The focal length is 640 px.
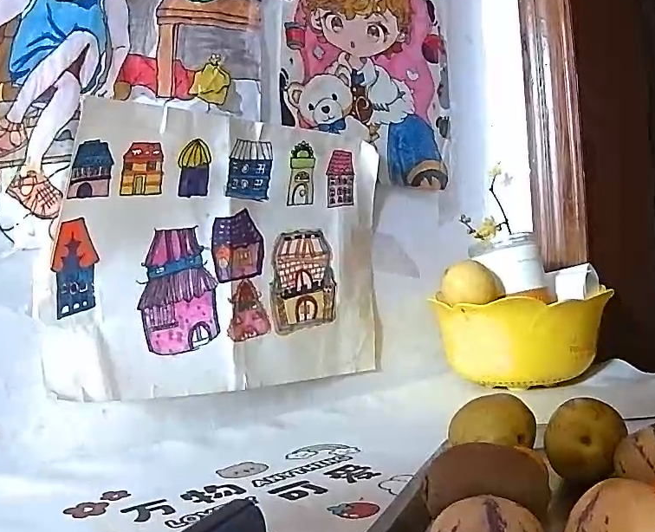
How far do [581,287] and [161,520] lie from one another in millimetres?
519

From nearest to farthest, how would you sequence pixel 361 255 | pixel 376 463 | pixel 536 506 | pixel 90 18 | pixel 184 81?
pixel 536 506 < pixel 376 463 < pixel 90 18 < pixel 184 81 < pixel 361 255

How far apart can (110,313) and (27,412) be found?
0.370 ft

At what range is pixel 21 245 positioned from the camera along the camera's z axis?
0.503 m

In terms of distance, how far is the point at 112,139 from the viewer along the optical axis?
54.1 cm

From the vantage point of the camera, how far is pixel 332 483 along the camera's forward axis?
16.61 inches

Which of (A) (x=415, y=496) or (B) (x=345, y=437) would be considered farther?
(B) (x=345, y=437)

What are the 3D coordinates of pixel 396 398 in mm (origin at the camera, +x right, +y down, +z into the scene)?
(72, 141, 682)

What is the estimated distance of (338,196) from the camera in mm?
706

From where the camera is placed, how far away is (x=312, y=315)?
0.676 metres

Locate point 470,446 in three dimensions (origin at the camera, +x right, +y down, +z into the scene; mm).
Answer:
(71, 90, 310)

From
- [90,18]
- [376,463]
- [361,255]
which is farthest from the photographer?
[361,255]

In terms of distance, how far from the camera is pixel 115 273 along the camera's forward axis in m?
0.551

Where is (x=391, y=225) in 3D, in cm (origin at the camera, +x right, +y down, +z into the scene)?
(7.3, -4.7, 75.7)

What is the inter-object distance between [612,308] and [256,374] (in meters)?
0.482

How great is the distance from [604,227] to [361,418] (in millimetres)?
430

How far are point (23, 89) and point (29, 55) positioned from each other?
0.099 ft

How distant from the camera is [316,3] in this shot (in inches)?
27.39

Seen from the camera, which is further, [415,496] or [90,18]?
[90,18]

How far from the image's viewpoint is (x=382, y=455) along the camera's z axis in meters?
0.480

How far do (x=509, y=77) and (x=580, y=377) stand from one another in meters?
0.414

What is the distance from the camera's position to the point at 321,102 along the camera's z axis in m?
0.700

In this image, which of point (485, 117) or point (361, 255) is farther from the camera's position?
point (485, 117)
